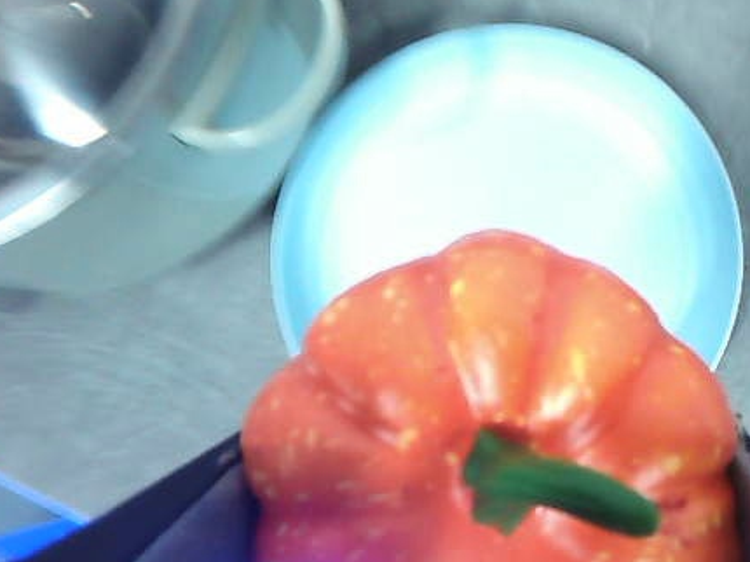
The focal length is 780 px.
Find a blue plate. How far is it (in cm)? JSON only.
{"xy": [515, 142], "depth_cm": 36.1}
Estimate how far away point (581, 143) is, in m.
0.36
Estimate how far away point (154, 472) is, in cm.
37.6
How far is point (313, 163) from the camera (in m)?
0.35
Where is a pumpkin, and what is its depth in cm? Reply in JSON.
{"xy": [496, 402], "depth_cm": 9.9}
